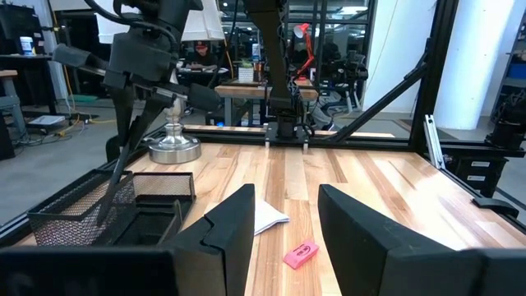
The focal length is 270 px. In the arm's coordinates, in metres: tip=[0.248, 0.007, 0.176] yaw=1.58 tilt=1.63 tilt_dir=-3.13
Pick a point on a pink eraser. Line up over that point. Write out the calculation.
Pink eraser: at (297, 257)
Where the gripper would land: below the picture
Gap right in the picture ≈ 0.036 m
Gap up in the picture ≈ 0.184 m
Picture right, in the arm's axes = (cos(yaw), sin(yaw)) = (cos(1.58), sin(1.58)) = (-0.009, 1.000)
Picture up, in the arm's axes = (-sin(yaw), cos(yaw)) = (-1.000, -0.009)
Move = gap right * picture right + gap up * picture up = 0.036 * (-0.009, 1.000) + 0.184 * (-1.000, -0.009) = (-0.184, 0.034) m
New position = tip + move = (0.248, 0.007) + (-0.184, 0.034) = (0.064, 0.041) m
Length of the move = sqrt((-0.184)^2 + 0.034^2) = 0.187 m
Lined up to begin with (within 0.02 m)? 0.187 >= 0.02, so no
